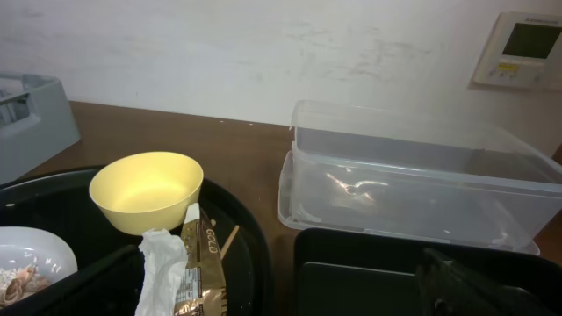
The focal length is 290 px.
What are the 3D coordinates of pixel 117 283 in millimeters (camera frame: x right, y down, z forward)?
(-46, 36, 80)

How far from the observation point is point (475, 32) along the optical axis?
508 millimetres

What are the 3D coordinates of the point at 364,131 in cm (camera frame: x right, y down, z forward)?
(14.6, -4.3, 48.0)

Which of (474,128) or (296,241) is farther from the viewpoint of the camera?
(474,128)

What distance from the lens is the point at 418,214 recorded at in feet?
1.097

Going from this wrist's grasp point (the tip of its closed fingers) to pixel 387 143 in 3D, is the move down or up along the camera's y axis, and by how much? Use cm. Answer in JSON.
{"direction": "up", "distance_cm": 5.8}

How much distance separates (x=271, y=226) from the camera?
1.162 feet

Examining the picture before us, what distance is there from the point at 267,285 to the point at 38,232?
0.750ft

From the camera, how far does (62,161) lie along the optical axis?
430 mm

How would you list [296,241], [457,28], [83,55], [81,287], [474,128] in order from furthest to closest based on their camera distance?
[83,55], [457,28], [474,128], [296,241], [81,287]

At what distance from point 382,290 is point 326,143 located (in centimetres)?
26.9

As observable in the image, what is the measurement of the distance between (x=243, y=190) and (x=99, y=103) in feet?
1.502

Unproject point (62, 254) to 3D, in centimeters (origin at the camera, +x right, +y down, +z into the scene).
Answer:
(-20.0, 9.1, 26.2)

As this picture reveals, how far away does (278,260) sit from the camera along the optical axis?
0.308 m

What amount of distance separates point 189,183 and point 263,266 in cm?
14.9

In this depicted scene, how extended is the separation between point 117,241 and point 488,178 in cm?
39.9

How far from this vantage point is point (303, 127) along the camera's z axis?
1.419 feet

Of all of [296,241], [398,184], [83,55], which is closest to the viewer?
[296,241]

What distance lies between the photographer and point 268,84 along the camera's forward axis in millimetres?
590

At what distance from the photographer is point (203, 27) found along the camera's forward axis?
547mm

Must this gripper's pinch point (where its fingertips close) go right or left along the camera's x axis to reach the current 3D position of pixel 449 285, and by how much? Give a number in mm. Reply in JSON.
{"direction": "right", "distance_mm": 47}

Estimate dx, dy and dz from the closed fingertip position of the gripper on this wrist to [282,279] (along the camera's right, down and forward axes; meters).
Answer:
(0.004, 0.089, 0.192)

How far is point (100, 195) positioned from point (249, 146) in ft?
0.879

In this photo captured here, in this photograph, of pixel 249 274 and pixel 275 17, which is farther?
pixel 275 17

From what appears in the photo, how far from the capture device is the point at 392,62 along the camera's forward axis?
547 millimetres

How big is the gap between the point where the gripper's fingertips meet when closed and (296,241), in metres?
0.195

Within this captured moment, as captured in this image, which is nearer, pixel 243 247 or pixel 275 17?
pixel 243 247
